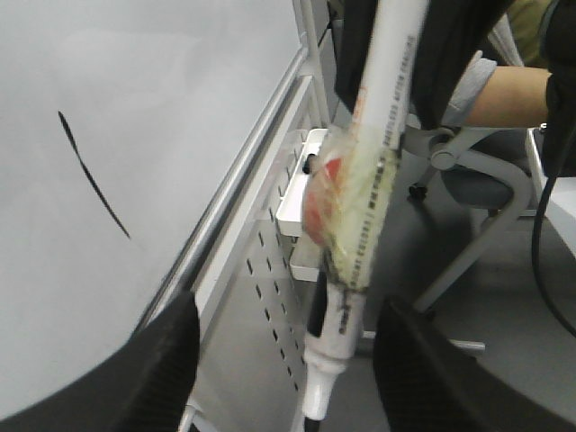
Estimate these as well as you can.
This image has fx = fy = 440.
wrist-cam end effector alignment to the whiteboard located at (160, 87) (cm)	left by 8.1, up by 3.7
the whiteboard forward separation from the fingertips along the gripper's pointing direction (cm)	20.4
